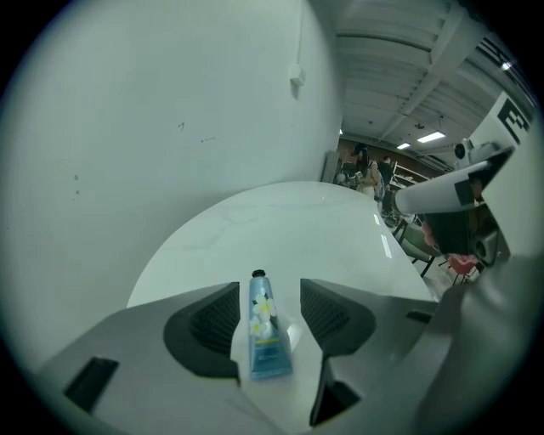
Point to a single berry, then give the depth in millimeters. Single berry not visible.
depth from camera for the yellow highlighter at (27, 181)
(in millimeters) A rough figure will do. Not found.
is there a small blue makeup tube here Yes.
